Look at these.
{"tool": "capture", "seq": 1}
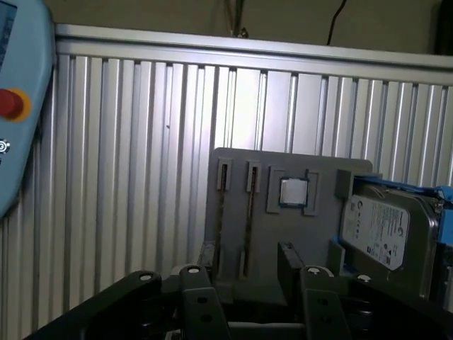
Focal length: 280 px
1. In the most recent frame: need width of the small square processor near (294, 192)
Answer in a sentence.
The real-world width of the small square processor near (294, 192) is close to 3.3 centimetres.
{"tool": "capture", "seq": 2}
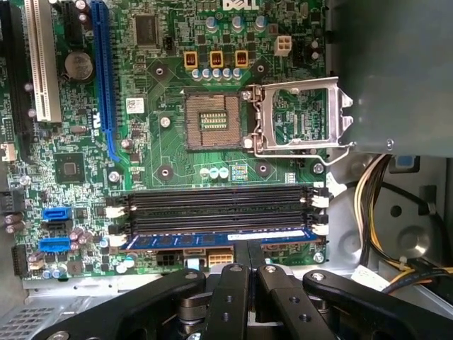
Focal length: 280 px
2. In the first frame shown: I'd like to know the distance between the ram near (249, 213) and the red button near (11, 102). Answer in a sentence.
A straight line from the ram near (249, 213) to the red button near (11, 102) would be 29.3 centimetres long.
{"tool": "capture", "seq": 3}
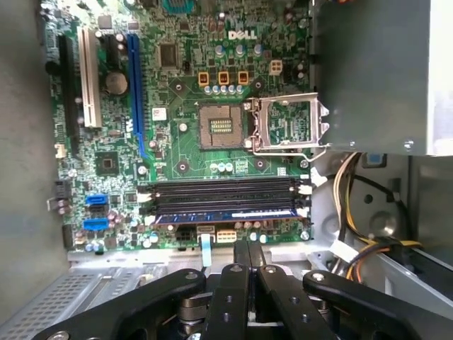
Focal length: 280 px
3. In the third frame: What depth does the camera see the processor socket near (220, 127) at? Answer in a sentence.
The depth of the processor socket near (220, 127) is 26.8 centimetres.
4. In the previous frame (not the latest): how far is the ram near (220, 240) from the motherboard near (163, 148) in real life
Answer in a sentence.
Going straight from the motherboard near (163, 148) to the ram near (220, 240) covers 8.0 centimetres.
